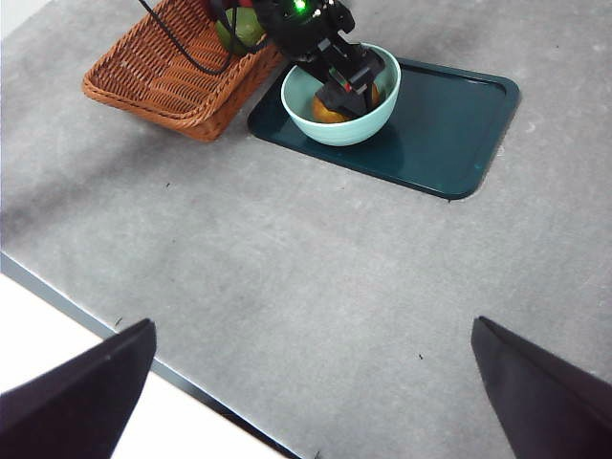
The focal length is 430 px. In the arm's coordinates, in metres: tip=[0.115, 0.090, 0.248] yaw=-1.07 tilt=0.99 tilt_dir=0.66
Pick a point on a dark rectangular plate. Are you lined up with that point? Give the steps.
Dark rectangular plate: pixel (436, 145)
Where the gripper would land, going straight down: (387, 447)
Error right in the picture: about 0.075 m
Error up in the picture: about 0.270 m
Picture right, in the arm's axes = (cos(yaw), sin(yaw)) = (cos(-1.07), sin(-1.07)) = (0.480, -0.877)
Picture up, in the arm's axes = (-sin(yaw), cos(yaw)) = (0.877, 0.480)
Move = error right * picture right + error up * picture up = 0.075 * (0.480, -0.877) + 0.270 * (0.877, 0.480) = (0.273, 0.064) m
Target = tip + move = (0.115, 0.090) + (0.273, 0.064) = (0.388, 0.154) m
Length of the move = sqrt(0.273^2 + 0.064^2) = 0.280 m
Lined up (within 0.02 m)? 0.280 >= 0.02, so no
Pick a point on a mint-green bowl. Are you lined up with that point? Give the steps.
Mint-green bowl: pixel (300, 86)
Where the gripper would land, going straight down: (387, 447)
Error right in the picture: about -0.056 m
Error up in the picture: about 0.334 m
Picture right, in the arm's axes = (cos(yaw), sin(yaw)) = (cos(-1.07), sin(-1.07)) = (0.480, -0.877)
Picture up, in the arm's axes = (-sin(yaw), cos(yaw)) = (0.877, 0.480)
Move = error right * picture right + error up * picture up = -0.056 * (0.480, -0.877) + 0.334 * (0.877, 0.480) = (0.266, 0.209) m
Target = tip + move = (0.115, 0.090) + (0.266, 0.209) = (0.381, 0.299) m
Length of the move = sqrt(0.266^2 + 0.209^2) = 0.338 m
Lined up (within 0.02 m)? 0.338 >= 0.02, so no
